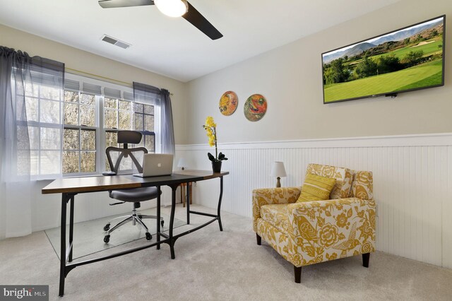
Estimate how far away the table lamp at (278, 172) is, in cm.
256.1
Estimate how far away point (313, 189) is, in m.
1.980
